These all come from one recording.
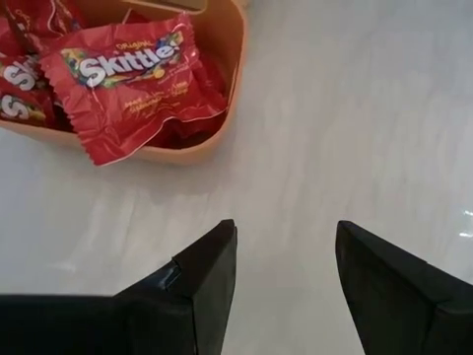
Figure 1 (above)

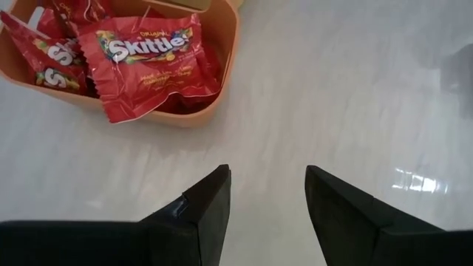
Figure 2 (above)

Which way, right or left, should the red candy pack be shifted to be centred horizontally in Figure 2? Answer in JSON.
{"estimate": "right"}
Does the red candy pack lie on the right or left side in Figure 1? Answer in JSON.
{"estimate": "left"}
